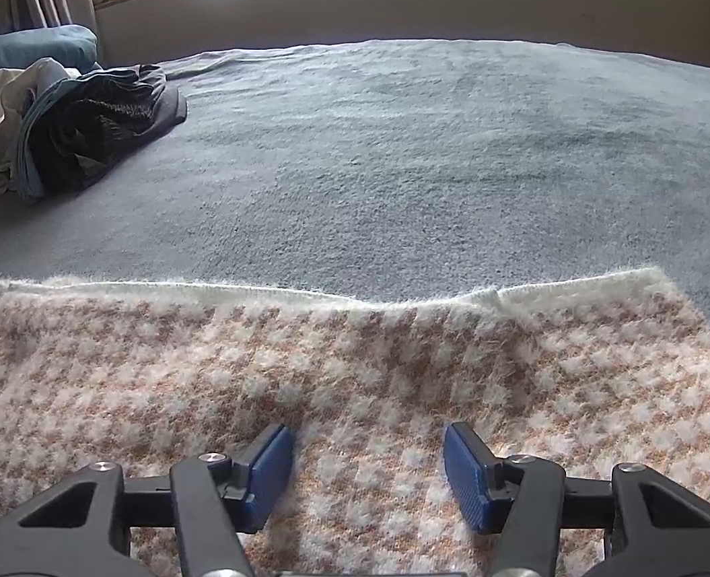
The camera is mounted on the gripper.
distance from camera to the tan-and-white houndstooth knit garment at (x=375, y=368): 16 cm
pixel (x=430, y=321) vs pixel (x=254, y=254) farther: Pixel (x=254, y=254)
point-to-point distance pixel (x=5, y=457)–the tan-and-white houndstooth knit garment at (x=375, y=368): 14 cm
